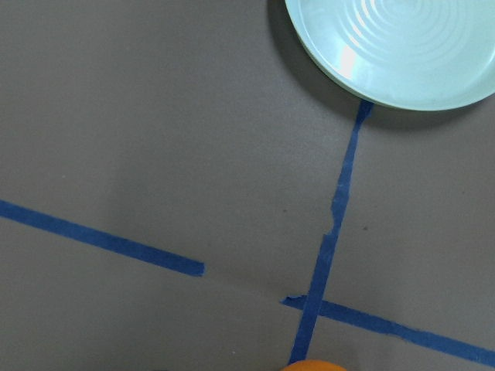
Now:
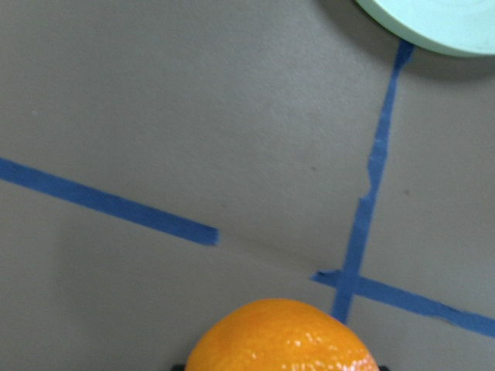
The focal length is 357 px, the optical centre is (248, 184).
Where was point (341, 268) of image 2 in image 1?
[307, 294]
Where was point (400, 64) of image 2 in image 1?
[361, 119]
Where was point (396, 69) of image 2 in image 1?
[357, 124]
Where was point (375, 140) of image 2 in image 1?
[338, 185]
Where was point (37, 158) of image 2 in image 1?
[65, 209]
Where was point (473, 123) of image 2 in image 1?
[427, 166]
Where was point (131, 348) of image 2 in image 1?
[137, 359]
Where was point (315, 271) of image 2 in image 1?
[285, 296]
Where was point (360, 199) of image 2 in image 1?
[324, 235]
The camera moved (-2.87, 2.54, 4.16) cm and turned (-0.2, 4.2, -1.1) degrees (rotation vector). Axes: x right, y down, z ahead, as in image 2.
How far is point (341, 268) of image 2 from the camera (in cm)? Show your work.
Same point in image 1: (307, 294)
Lens distortion: small
Corrected for the turn = (307, 294) rotated by (0.2, -4.2, 1.1) degrees = (278, 292)
Parallax in x = 278 - 341 = -63 px
Pixels from centre = 278 - 248 = 30 px
Depth = (focal length * move right - pixels from centre * move ahead) / parallax = (357 * (-2.87) - 30 * 4.16) / (-63) = (-1024.59 - 124.8) / (-63) = -1149.39 / (-63) = 18.2 cm
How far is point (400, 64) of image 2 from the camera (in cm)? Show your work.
Same point in image 1: (361, 119)
Lens distortion: small
Corrected for the turn = (361, 119) rotated by (0.2, -4.2, 1.1) degrees = (334, 121)
Parallax in x = 334 - 400 = -66 px
Pixels from centre = 334 - 248 = 86 px
Depth = (focal length * move right - pixels from centre * move ahead) / parallax = (357 * (-2.87) - 86 * 4.16) / (-66) = (-1024.59 - 357.76) / (-66) = -1382.35 / (-66) = 20.9 cm
